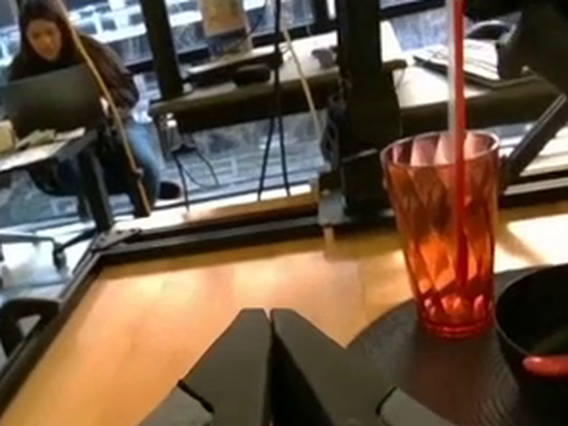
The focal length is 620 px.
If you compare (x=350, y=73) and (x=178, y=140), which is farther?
(x=178, y=140)

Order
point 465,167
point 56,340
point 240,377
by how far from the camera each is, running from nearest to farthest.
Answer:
point 240,377
point 465,167
point 56,340

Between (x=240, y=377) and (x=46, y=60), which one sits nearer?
(x=240, y=377)

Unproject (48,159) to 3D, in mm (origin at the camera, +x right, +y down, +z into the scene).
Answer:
(-799, -181, 2015)

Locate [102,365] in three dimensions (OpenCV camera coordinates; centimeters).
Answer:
(-18.2, 15.3, 59.5)

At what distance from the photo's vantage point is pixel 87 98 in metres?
2.308

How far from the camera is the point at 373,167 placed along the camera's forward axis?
77.7 centimetres

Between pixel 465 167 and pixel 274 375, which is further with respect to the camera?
pixel 465 167

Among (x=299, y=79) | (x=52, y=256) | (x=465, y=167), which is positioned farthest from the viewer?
(x=52, y=256)

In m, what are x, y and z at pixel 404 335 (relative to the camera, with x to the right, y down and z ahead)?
(0.104, 0.109, 0.562)

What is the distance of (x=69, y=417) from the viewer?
0.523 m

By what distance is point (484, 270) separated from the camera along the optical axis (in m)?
0.539

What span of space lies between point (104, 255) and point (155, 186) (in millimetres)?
1974

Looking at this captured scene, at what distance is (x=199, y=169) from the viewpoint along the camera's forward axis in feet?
10.220

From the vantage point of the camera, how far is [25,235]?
3196mm

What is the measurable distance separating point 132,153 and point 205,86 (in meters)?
1.441

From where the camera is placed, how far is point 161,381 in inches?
21.87

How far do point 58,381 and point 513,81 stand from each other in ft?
2.670

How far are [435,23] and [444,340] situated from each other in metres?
2.919

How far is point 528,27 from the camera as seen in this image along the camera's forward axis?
43.6 centimetres

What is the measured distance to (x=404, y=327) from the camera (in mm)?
572

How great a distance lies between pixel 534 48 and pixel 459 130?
7.3 cm

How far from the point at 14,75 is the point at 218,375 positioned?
2.694 metres
